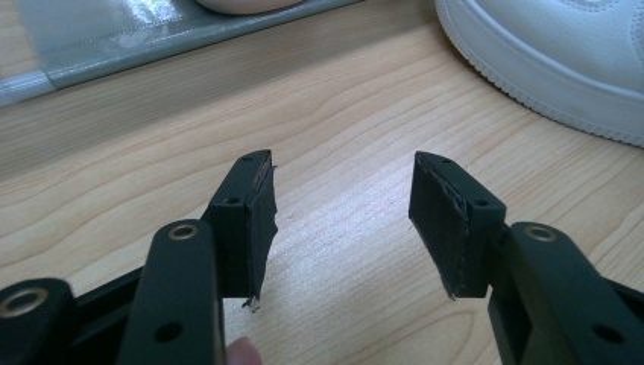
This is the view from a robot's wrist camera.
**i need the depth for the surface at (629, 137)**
19.0cm

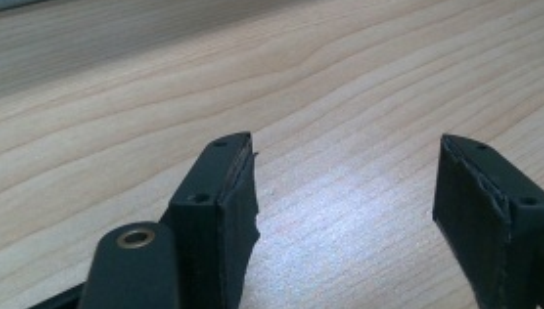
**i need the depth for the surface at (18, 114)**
15.7cm

